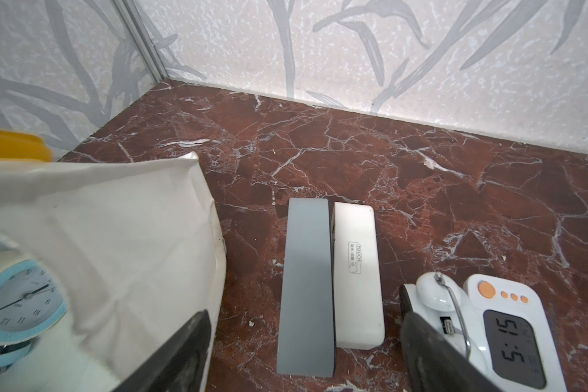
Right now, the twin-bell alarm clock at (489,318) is 0.234 m from the gripper tips.
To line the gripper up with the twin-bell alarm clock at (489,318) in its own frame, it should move 0.184 m to the right and 0.115 m down.
